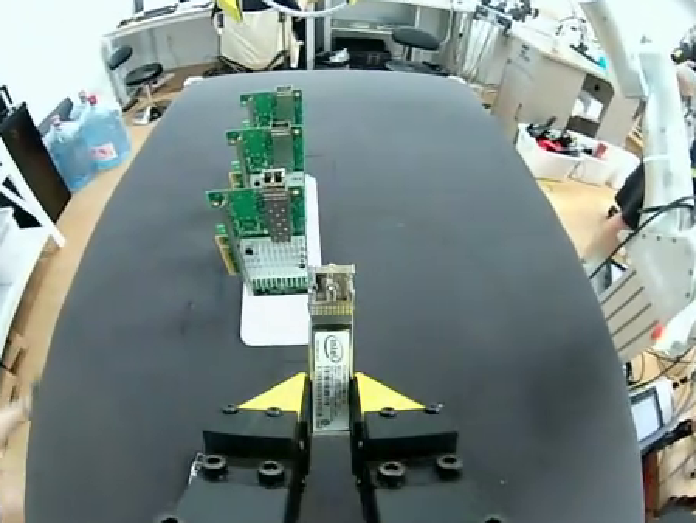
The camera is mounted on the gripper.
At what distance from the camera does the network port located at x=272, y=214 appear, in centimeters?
20.4 cm
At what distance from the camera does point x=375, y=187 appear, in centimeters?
42.9 cm
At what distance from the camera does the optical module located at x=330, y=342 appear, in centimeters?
11.2 cm
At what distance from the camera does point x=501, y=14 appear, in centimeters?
150.4 cm
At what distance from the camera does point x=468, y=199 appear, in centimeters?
42.8 cm
